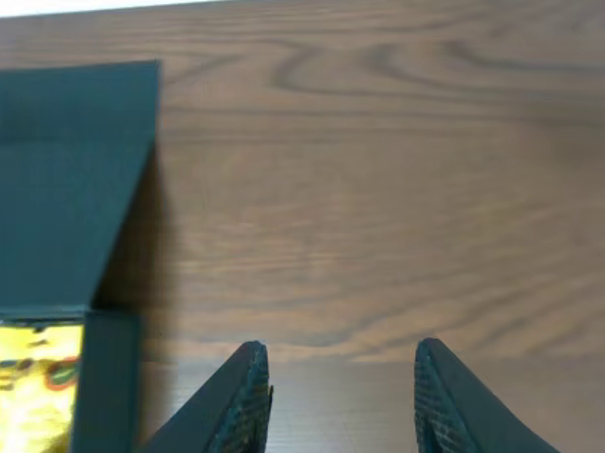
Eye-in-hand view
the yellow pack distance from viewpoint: 350 mm
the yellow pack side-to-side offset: left by 234 mm
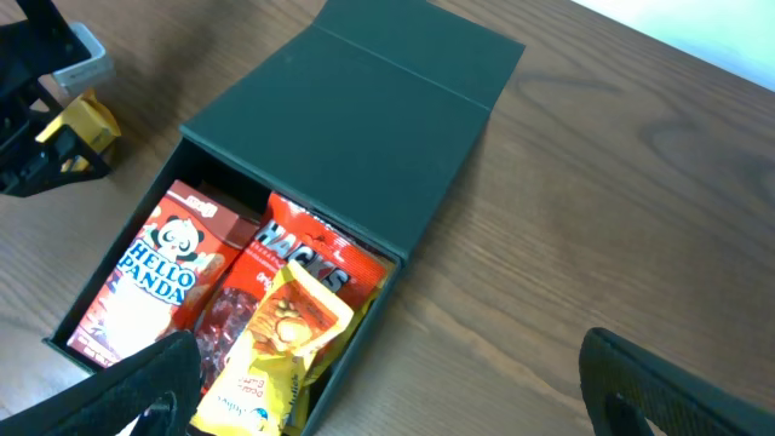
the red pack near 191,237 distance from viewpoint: 285 mm
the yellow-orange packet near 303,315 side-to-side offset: left by 55 mm
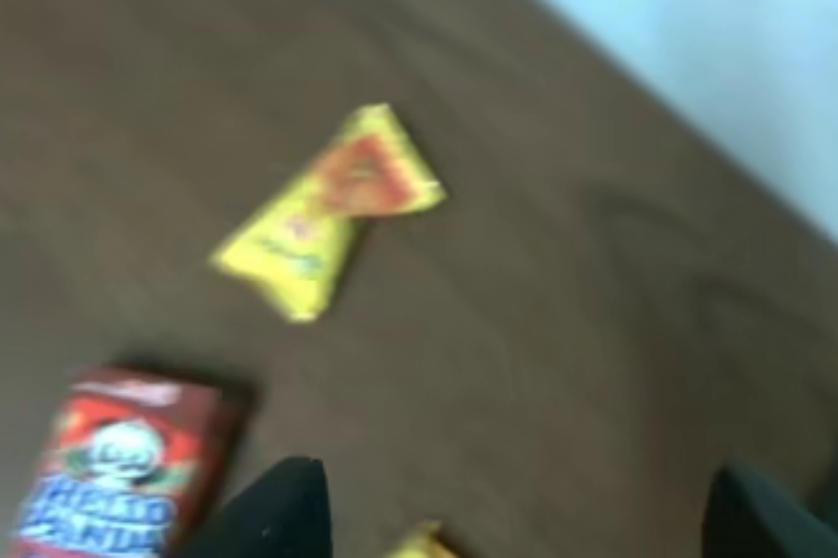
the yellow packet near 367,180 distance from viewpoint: 464 mm
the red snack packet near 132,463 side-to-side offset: left by 169 mm
